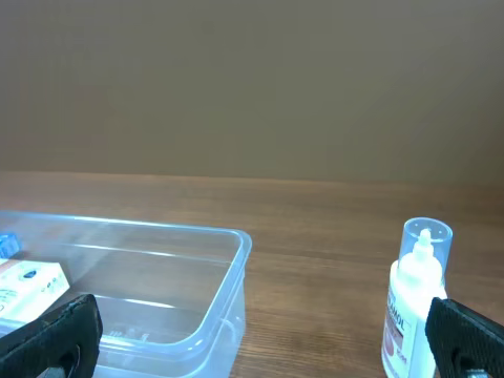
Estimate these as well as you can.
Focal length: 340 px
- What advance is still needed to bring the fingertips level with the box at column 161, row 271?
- 20.0 cm
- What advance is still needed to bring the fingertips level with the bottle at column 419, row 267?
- 11.0 cm
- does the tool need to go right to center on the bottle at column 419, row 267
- yes
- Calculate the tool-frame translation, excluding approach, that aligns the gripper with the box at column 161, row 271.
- left: 11.2 cm, down: 14.4 cm
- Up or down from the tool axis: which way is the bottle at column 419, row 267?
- down
